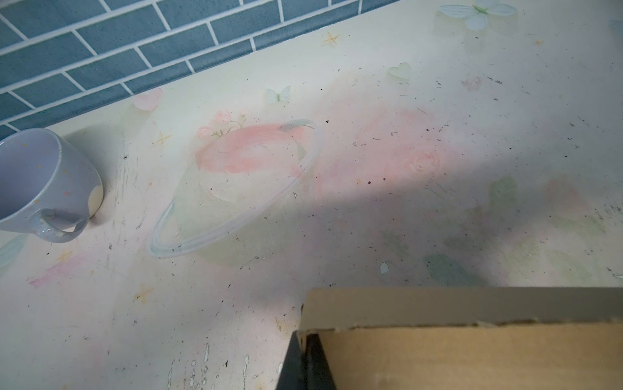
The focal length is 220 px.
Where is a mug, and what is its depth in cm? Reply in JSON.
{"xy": [50, 182], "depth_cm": 24.1}
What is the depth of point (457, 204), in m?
0.264
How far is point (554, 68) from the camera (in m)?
0.318
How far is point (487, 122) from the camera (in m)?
0.298
